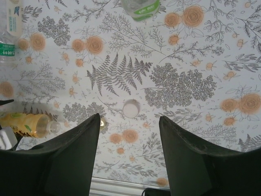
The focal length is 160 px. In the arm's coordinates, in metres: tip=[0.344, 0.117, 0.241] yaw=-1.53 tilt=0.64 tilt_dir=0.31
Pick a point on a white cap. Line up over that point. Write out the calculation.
White cap: at (131, 108)
Going straight down, the gripper lands at: (150, 80)
Gap right in the picture ~ -0.041 m
Gap up in the picture ~ -0.064 m
Picture right, in the arm's axes = (cos(yaw), sin(yaw)) = (cos(-1.53), sin(-1.53)) = (0.041, -0.999)
Picture up, in the arm's axes = (-sin(yaw), cos(yaw)) = (0.999, 0.041)
Move = gap right * picture right + gap up * picture up = -0.041 * (0.041, -0.999) + (-0.064) * (0.999, 0.041) = (-0.066, 0.038) m
Goal = tip + move = (0.344, 0.117) + (-0.066, 0.038) = (0.278, 0.155) m
Length of the move = sqrt((-0.066)**2 + 0.038**2) = 0.076 m
Lined up before the move (within 0.02 m)? 0.076 >= 0.02, so no
